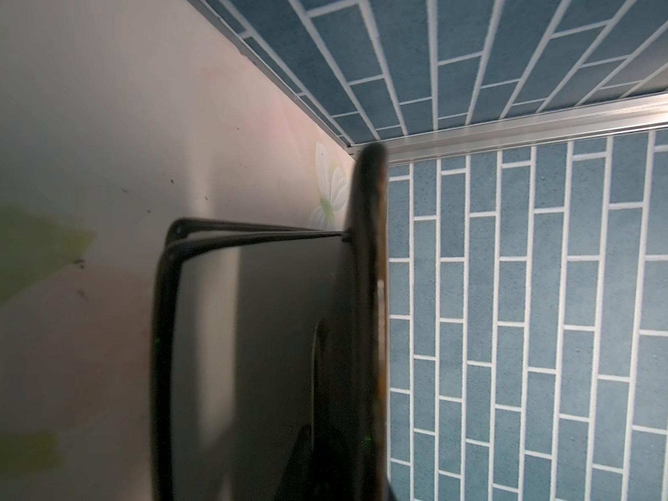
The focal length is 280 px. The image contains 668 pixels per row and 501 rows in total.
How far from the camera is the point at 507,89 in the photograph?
31.6cm

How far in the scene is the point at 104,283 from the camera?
0.265 feet

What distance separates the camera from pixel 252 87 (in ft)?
0.499

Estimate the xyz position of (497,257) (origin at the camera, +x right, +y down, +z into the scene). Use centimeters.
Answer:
(24.5, 1.3, 42.2)

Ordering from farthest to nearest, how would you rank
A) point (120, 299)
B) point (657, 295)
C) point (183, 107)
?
point (657, 295) > point (183, 107) > point (120, 299)

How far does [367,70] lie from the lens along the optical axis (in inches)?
10.60

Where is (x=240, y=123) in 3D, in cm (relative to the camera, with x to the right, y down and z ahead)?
(-4.6, -5.7, 14.2)

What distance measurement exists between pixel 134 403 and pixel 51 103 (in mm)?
81

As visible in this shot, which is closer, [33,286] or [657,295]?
[33,286]

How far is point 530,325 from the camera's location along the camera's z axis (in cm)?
40.9

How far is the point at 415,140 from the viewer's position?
431 mm

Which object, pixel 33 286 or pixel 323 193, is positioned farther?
pixel 323 193

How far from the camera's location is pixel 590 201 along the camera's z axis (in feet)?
1.263

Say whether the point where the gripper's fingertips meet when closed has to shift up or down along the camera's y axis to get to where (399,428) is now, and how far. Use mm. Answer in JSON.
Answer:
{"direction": "down", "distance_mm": 237}

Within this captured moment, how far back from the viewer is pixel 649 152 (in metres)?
0.365

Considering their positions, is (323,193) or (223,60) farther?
(323,193)

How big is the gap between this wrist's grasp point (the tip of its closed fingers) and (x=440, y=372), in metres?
0.425

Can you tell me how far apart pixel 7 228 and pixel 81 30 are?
2.15 inches

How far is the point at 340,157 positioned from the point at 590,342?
418 mm

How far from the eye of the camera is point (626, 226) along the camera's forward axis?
0.372 m

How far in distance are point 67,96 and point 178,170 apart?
34mm

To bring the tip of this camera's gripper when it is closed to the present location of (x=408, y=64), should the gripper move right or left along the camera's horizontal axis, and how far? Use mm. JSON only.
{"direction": "right", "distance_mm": 67}

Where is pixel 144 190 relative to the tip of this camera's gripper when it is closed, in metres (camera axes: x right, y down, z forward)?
(-0.061, -0.077, 0.005)

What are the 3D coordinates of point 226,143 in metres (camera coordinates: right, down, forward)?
(-0.050, -0.045, 0.132)

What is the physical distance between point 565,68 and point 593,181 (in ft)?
0.588

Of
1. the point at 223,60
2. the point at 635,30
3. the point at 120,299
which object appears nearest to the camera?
the point at 120,299
